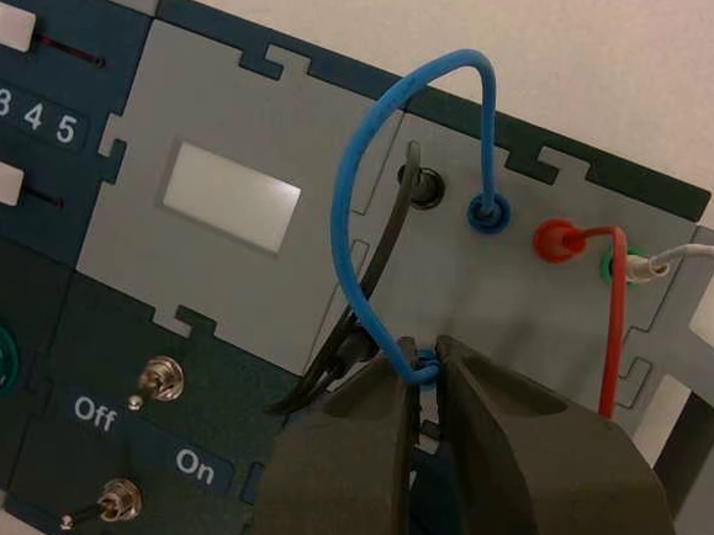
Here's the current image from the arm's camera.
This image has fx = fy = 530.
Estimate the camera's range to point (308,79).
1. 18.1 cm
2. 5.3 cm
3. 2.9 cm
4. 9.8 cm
1
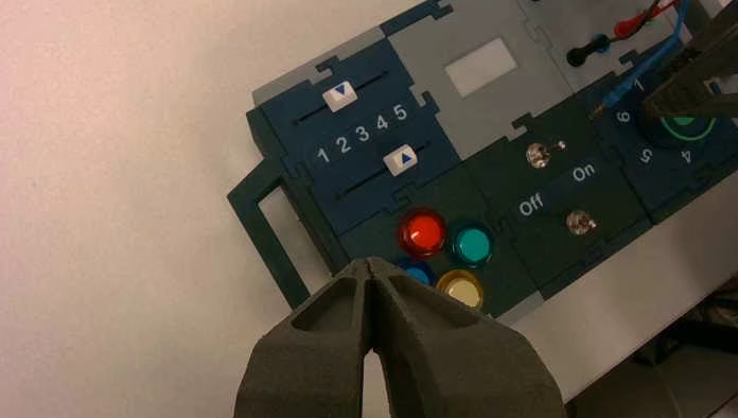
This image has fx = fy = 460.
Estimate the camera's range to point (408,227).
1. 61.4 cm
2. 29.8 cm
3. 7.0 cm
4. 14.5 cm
2
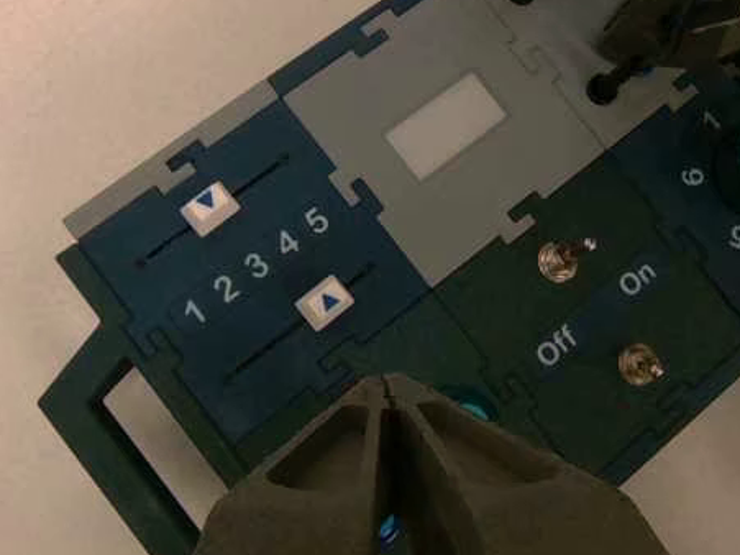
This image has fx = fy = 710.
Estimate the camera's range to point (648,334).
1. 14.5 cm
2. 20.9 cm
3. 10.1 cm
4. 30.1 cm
4
